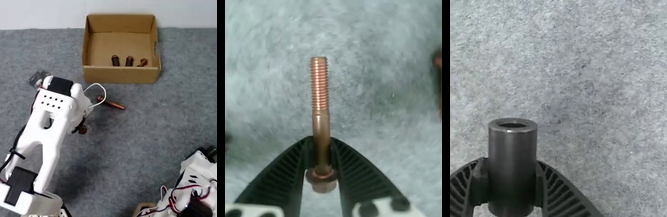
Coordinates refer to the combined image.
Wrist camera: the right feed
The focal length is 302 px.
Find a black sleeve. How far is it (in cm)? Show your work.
Location: (512, 148)
Edge pixels: (488, 168), (535, 168)
Apparent size = 535 - 488 = 47 px
Actual size ≈ 1.9 cm
Distance from the camera = focal length · actual size / apparent size = 302 · 1.9 / 47 = 12.2 cm
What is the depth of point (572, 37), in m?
0.274
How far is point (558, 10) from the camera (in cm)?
28.9
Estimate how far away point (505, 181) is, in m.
0.122
